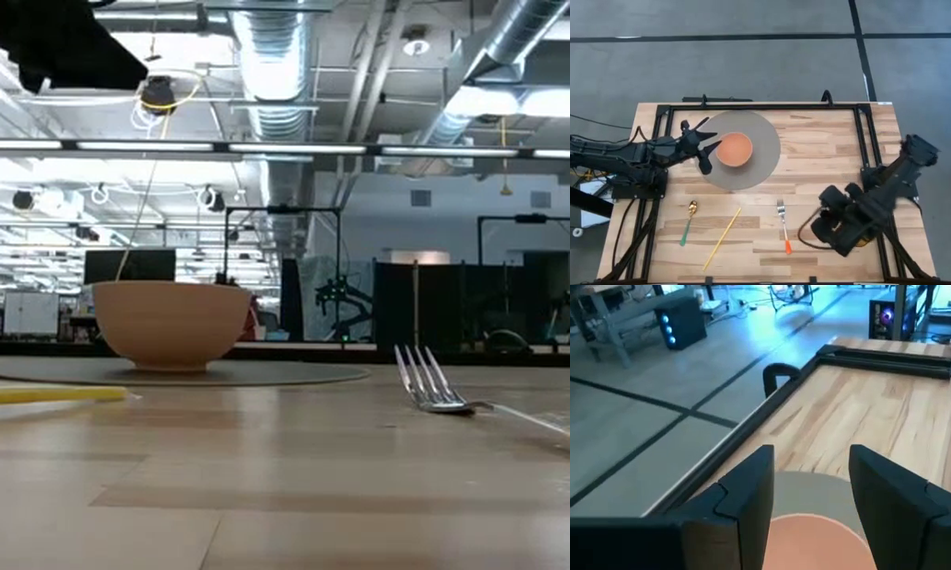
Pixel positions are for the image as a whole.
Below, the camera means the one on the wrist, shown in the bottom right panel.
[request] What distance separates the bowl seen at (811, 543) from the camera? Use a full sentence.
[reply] The bowl seen at (811, 543) is at a depth of 310 mm.
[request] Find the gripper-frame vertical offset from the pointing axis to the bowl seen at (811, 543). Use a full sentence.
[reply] In the gripper's frame, the bowl seen at (811, 543) sits relative to its pointing line, up or down, at 183 mm down.
